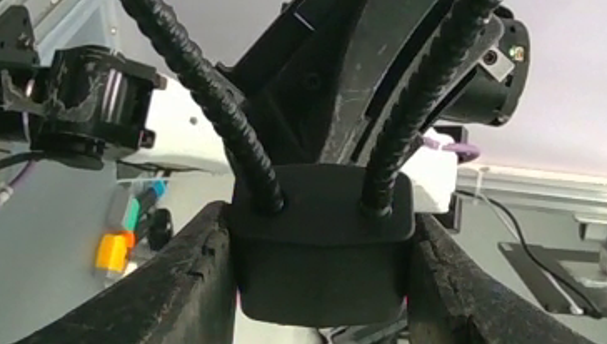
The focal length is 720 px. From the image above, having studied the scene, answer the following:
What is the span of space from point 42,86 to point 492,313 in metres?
0.525

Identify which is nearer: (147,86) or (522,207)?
(147,86)

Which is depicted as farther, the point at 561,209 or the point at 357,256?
the point at 561,209

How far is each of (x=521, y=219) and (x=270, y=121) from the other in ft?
2.525

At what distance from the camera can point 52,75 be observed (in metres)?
0.536

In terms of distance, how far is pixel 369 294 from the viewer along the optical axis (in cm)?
13.6

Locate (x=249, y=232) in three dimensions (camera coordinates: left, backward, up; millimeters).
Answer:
(9, -127, -10)

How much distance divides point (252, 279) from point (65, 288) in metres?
0.739

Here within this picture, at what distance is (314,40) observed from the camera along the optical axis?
0.260m

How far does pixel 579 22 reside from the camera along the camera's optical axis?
2.458ft

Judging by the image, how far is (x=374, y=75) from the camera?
9.49 inches

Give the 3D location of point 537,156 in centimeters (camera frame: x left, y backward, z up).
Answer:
(-29.4, -89.4, 2.0)

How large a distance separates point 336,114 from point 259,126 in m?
0.037

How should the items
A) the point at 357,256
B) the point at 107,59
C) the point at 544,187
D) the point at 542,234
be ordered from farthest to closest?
the point at 542,234 > the point at 544,187 > the point at 107,59 > the point at 357,256

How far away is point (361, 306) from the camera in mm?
138

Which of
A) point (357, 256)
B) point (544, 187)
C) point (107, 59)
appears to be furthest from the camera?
point (544, 187)

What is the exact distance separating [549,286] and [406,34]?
28.02 inches

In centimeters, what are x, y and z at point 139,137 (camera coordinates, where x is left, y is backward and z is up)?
(12.2, -54.1, 2.6)

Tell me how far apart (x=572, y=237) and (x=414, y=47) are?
2.537ft

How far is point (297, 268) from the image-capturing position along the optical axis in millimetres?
131

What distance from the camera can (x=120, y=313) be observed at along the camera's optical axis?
0.277 ft

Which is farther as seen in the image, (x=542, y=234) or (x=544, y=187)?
(x=542, y=234)

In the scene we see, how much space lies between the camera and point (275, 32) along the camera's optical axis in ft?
0.916
